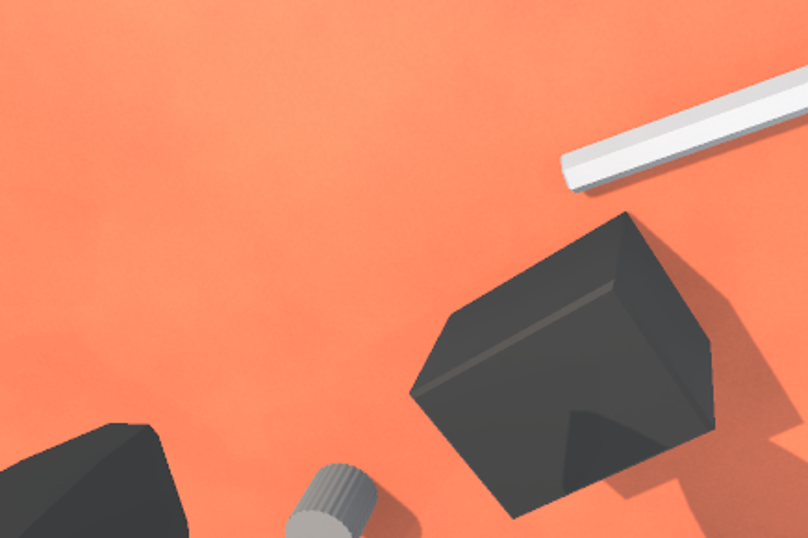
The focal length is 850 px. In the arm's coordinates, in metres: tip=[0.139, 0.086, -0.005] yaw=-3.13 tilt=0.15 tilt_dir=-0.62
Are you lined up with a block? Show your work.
Block: at (569, 371)
Spot straight below the gripper: (612, 203)
Gap right in the image ≈ -0.004 m
Gap up in the image ≈ -0.019 m
Image right, in the arm's axes = (cos(yaw), sin(yaw)) = (cos(-3.13), sin(-3.13)) = (-1.000, -0.012)
Image up, in the arm's axes = (-sin(yaw), cos(yaw)) = (0.012, -1.000)
Move = gap right * image right + gap up * image up = -0.004 * (-1.000, -0.012) + (-0.019) * (0.012, -1.000) = (0.004, 0.019) m
Target = tip + move = (0.139, 0.086) + (0.004, 0.019) = (0.143, 0.105) m
Length of the move = sqrt(0.004^2 + 0.019^2) = 0.019 m
Lined up (within 0.02 m)? 0.019 < 0.02, so yes
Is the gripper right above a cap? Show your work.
Cap: at (332, 514)
Spot straight below the gripper: (612, 203)
Gap right in the image ≈ -0.062 m
Gap up in the image ≈ -0.073 m
Image right, in the arm's axes = (cos(yaw), sin(yaw)) = (cos(-3.13), sin(-3.13)) = (-1.000, -0.012)
Image up, in the arm's axes = (-sin(yaw), cos(yaw)) = (0.012, -1.000)
Move = gap right * image right + gap up * image up = -0.062 * (-1.000, -0.012) + (-0.073) * (0.012, -1.000) = (0.061, 0.074) m
Target = tip + move = (0.139, 0.086) + (0.061, 0.074) = (0.200, 0.160) m
Length of the move = sqrt(0.061^2 + 0.074^2) = 0.096 m
Lined up (within 0.02 m)? 0.096 >= 0.02, so no
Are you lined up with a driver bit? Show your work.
Driver bit: at (745, 110)
Spot straight below the gripper: (612, 203)
Gap right in the image ≈ 0.023 m
Gap up in the image ≈ 0.021 m
Image right, in the arm's axes = (cos(yaw), sin(yaw)) = (cos(-3.13), sin(-3.13)) = (-1.000, -0.012)
Image up, in the arm's axes = (-sin(yaw), cos(yaw)) = (0.012, -1.000)
Move = gap right * image right + gap up * image up = 0.023 * (-1.000, -0.012) + 0.021 * (0.012, -1.000) = (-0.023, -0.021) m
Target = tip + move = (0.139, 0.086) + (-0.023, -0.021) = (0.116, 0.065) m
Length of the move = sqrt((-0.023)^2 + (-0.021)^2) = 0.031 m
Lined up (within 0.02 m)? 0.031 >= 0.02, so no
